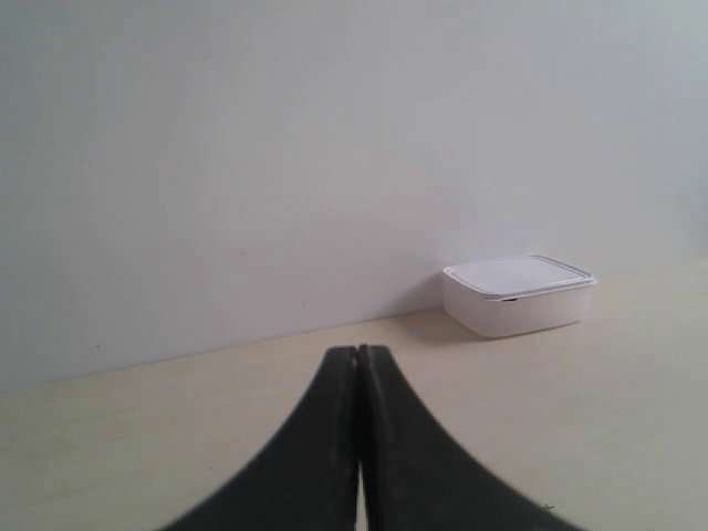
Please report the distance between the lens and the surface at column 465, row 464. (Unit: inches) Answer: about 2.9 in
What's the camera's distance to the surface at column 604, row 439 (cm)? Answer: about 49.8 cm
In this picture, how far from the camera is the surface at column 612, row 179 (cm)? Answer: about 86.3 cm
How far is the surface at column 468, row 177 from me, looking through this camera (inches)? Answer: about 30.2 in
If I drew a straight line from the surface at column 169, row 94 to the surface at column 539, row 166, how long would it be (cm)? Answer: about 52.0 cm
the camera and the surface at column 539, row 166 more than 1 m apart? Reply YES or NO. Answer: NO
